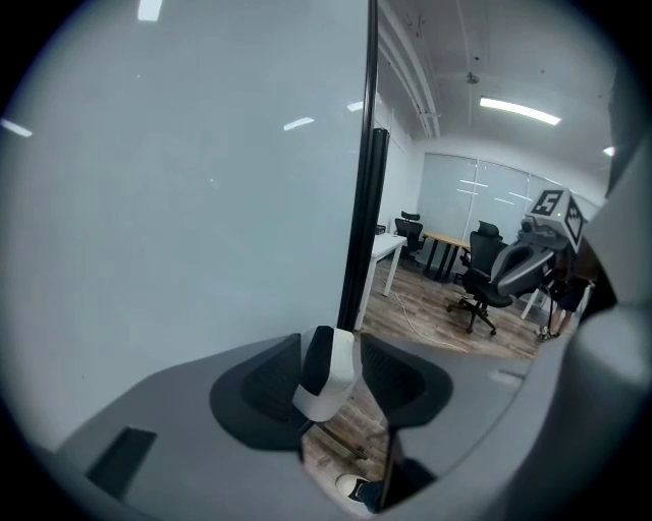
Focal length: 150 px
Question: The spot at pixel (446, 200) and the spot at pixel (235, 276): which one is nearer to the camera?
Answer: spot at pixel (235, 276)

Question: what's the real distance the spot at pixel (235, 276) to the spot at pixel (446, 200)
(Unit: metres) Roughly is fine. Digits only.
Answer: 3.9

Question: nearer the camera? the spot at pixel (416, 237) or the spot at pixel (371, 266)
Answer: spot at pixel (371, 266)

